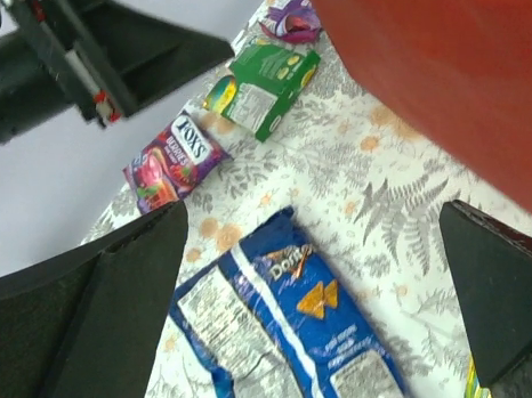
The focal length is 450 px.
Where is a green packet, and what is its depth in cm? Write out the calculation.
Pixel: (264, 83)
Opposite edges: (234, 122), (285, 49)
Size in the image = √((285 − 234)² + (122 − 49)²) = 89 px
Physical size ≈ 12.5 cm
Depth = focal length × physical size / size in the image = 450 × 12.5 / 89 = 63.2 cm
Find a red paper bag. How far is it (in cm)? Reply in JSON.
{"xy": [510, 21], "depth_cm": 21.1}
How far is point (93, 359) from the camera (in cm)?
8.8
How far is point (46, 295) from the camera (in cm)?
7.3
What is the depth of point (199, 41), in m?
0.283
